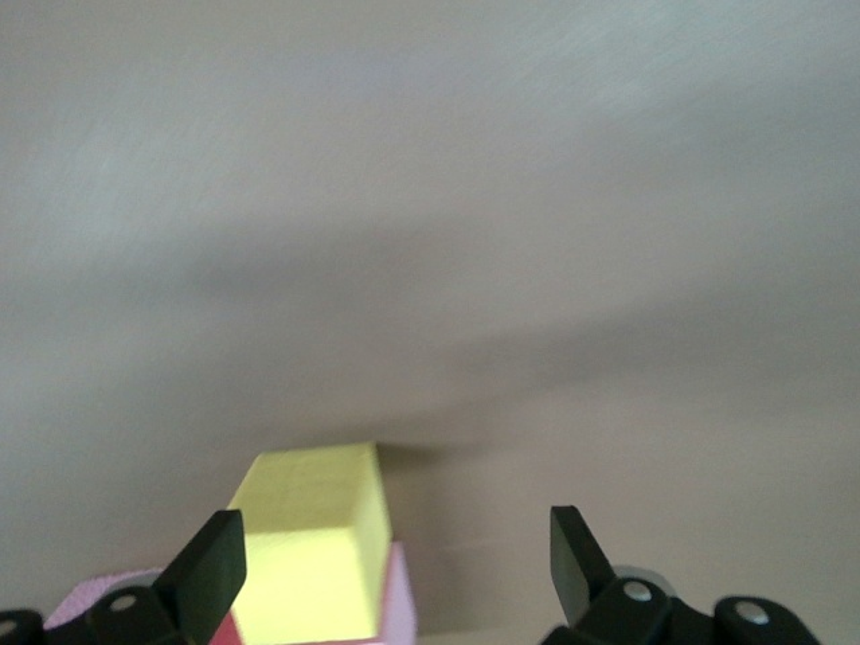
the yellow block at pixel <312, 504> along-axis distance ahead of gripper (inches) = 2.0
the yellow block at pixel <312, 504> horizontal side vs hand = left
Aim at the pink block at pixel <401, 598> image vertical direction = down
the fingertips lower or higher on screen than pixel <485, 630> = higher
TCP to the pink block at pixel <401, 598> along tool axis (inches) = 3.9
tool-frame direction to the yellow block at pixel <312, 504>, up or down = down
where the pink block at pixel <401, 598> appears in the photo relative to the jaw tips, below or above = below
